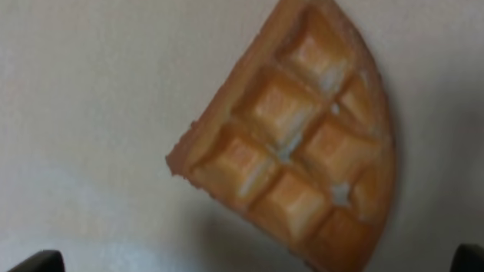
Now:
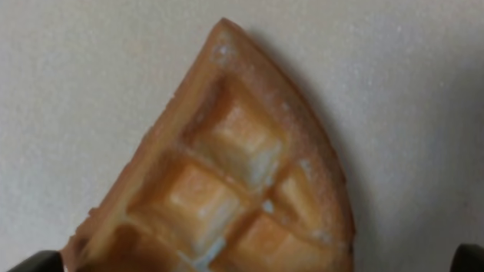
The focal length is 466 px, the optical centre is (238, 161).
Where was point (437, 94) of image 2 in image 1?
[454, 38]
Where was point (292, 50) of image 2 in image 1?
[343, 3]
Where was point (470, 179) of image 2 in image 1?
[479, 106]
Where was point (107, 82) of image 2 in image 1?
[197, 30]
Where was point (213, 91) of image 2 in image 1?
[299, 20]
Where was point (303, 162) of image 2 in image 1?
[363, 73]
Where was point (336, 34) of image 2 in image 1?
out of view
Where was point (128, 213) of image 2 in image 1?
[232, 114]
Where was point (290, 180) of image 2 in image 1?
[352, 87]
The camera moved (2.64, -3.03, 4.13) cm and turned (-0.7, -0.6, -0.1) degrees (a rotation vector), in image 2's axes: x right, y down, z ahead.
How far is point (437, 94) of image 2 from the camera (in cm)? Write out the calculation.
Match in image 1: (454, 38)
Lens distortion: small
Corrected for the turn = (454, 38) rotated by (0.7, 0.6, 0.1) degrees = (461, 32)
Disparity in y = 32 − 94 = -62 px
Pixels from centre = 32 − 161 = -129 px
Depth = (focal length × move down − pixels from centre × move ahead) ÷ disparity = (466 × (-3.03) − (-129) × 4.13) ÷ (-62) = (-1411.98 − (-532.77)) ÷ (-62) = -879.21 ÷ (-62) = 14.2 cm
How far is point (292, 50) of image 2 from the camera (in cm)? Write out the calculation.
Match in image 1: (343, 3)
Lens distortion: small
Corrected for the turn = (343, 3) rotated by (0.7, 0.6, 0.1) degrees = (349, -4)
Disparity in x = 349 − 292 = 57 px
Pixels from centre = 349 − 238 = 111 px
Depth = (focal length × move right − pixels from centre × move ahead) ÷ disparity = (466 × 2.64 − 111 × 4.13) ÷ 57 = (1230.24 − 458.43) ÷ 57 = 771.81 ÷ 57 = 13.5 cm
